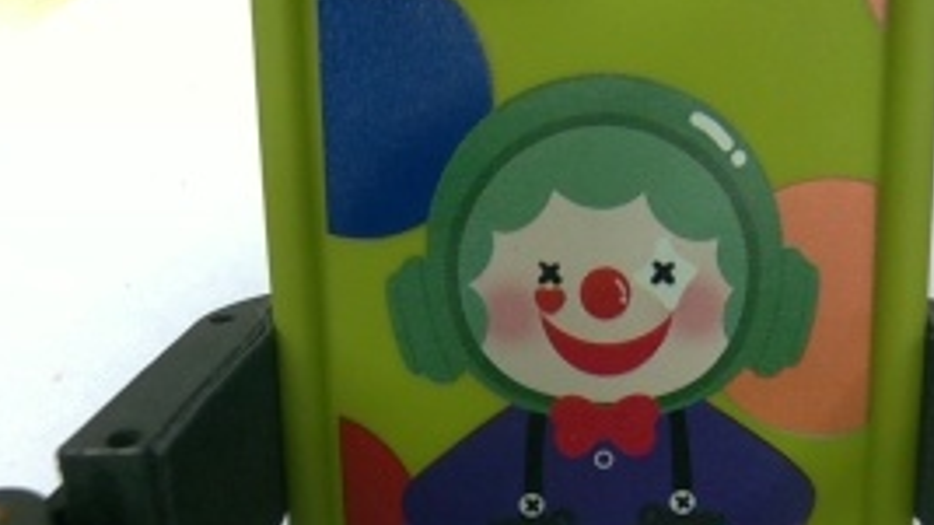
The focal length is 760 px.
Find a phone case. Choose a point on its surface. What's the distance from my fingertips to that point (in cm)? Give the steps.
Where the fingertips would meet: pixel (592, 334), depth ≈ 11.4 cm
Phone case: pixel (596, 57), depth ≈ 7.4 cm
Ahead = object depth − fingertip depth = 7.4 − 11.4 = -4.0 cm
Right of the fingertips ≈ -0.3 cm
Down from the fingertips ≈ -2.9 cm
Straight-line distance = √(ahead² + right² + down²) = √((-4.0)² + (-0.3)² + (-2.9)²) = 4.9 cm
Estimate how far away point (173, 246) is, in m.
0.24
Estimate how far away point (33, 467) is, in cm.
20.9
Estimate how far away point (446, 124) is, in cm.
7.5
